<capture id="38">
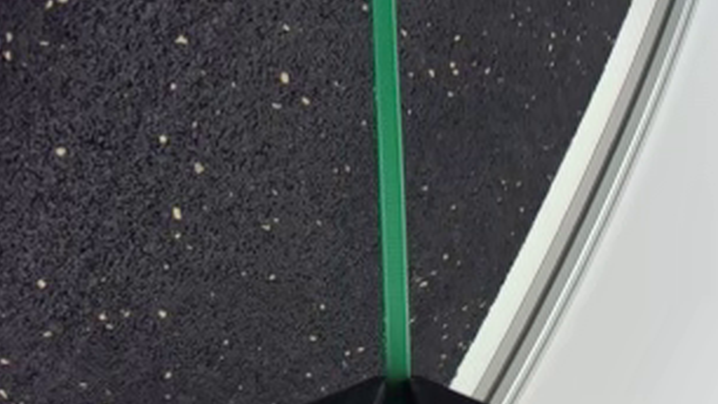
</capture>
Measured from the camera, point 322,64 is 29.6cm away.
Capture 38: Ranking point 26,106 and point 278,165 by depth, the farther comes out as point 278,165.
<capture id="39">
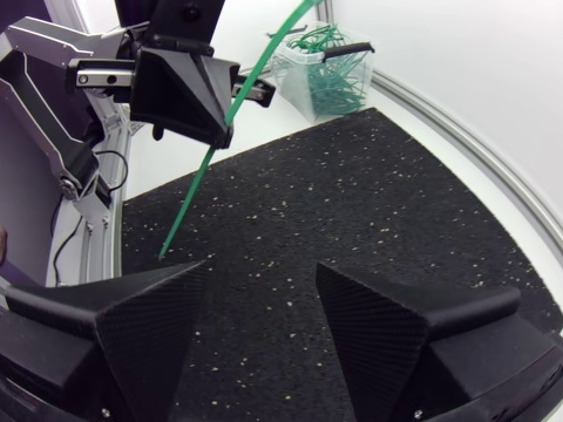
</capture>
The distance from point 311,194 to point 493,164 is 36.3cm.
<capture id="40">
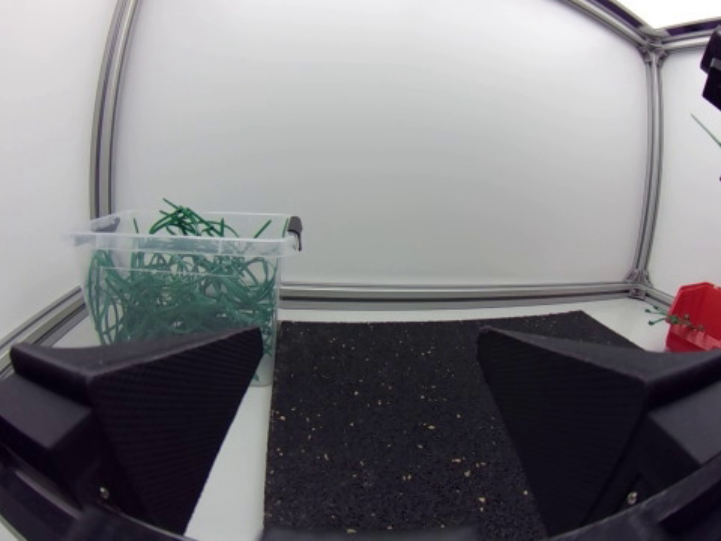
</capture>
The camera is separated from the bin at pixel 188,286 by 31.5cm.
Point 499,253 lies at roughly 69.3cm from the camera.
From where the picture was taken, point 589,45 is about 57.9cm away.
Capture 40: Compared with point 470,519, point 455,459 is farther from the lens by 6.6cm.
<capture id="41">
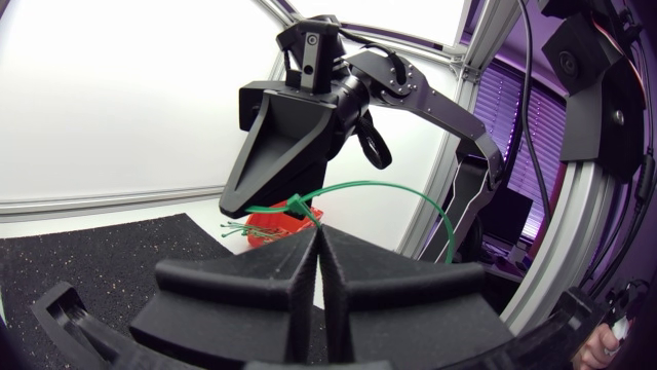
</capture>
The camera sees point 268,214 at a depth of 69.5cm.
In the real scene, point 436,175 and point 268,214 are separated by 54.6cm, point to point.
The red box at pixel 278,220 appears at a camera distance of 77.9cm.
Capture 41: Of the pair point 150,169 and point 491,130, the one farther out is point 491,130.
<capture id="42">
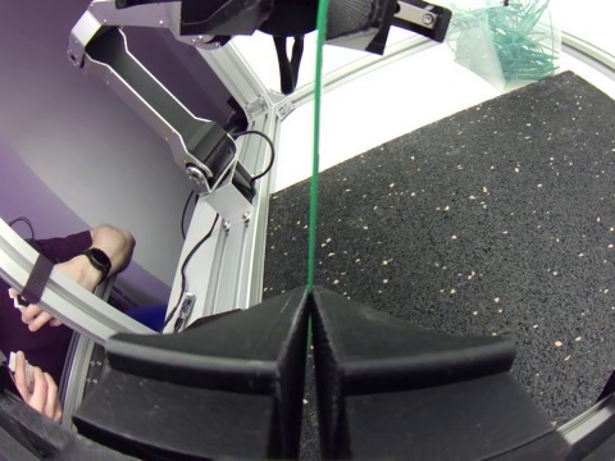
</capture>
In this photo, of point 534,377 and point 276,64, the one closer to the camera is point 534,377.
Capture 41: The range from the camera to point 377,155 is 24.6cm.
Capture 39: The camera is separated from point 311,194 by 42.4cm.
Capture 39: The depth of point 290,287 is 33.2cm.
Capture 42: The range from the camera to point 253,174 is 52.1cm.
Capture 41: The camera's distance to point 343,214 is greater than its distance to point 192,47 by 27.4cm.
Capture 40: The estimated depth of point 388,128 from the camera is 58.5cm.
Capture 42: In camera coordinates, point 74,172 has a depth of 119.7cm.
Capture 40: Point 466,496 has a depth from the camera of 22.0cm.
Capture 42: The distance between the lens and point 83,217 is 120.9cm.
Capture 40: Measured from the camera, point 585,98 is 61.9cm away.
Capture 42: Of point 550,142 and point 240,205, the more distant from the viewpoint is point 240,205.
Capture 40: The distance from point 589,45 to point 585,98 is 16.1cm.
